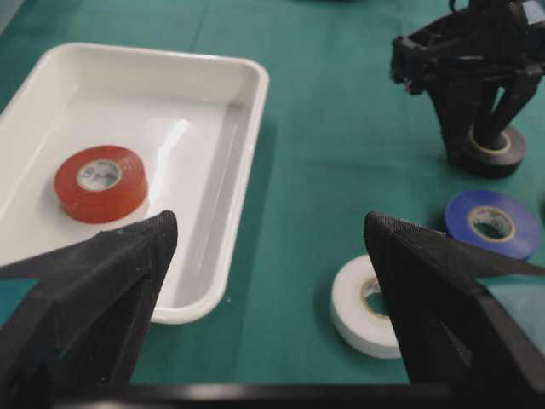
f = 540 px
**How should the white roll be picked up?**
Grip it gently by opposite sides of its outer edge and lift straight up.

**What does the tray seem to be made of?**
white plastic

**Find the depth of the red tape roll at <101, 182>.**
That's 17.7 inches.

**Please report the distance between the lens and the blue tape roll at <493, 223>.**
Roughly 17.5 inches from the viewpoint.

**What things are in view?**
tape rolls, a white tray, black grippers

